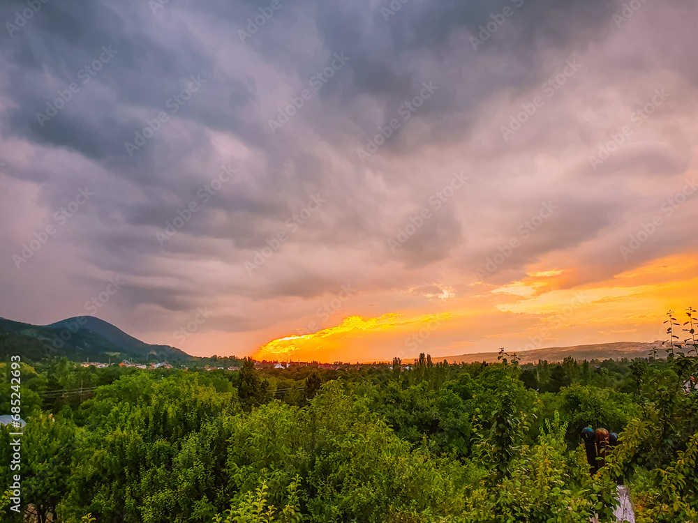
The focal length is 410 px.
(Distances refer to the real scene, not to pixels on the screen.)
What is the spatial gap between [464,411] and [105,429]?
27295mm

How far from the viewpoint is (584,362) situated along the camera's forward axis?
78.4 meters

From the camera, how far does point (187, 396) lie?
57.7ft

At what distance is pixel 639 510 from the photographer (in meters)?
6.14

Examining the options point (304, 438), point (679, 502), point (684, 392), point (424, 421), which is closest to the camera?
point (679, 502)

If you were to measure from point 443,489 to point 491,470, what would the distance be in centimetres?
529

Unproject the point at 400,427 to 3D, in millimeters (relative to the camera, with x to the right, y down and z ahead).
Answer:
(4450, 14439, 35438)

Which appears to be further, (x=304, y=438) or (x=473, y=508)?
(x=304, y=438)

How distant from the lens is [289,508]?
8750 millimetres

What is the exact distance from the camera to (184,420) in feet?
51.9

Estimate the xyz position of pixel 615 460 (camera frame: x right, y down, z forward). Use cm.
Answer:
(421, 314, 645)

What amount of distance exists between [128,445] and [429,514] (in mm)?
11156

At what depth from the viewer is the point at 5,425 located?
21.2 m

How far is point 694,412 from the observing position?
604 cm

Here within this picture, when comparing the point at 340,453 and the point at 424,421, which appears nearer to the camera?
the point at 340,453

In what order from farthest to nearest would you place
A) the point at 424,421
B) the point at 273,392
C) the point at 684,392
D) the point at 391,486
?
the point at 273,392 → the point at 424,421 → the point at 391,486 → the point at 684,392

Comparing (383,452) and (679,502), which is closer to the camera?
(679,502)

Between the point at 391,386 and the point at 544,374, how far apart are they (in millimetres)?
41286

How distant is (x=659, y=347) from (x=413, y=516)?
5972 millimetres

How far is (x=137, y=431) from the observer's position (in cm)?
1534

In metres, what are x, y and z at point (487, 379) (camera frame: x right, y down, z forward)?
(13.47, 11.50, 39.72)

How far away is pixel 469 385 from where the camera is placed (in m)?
39.8

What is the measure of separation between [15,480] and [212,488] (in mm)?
11544
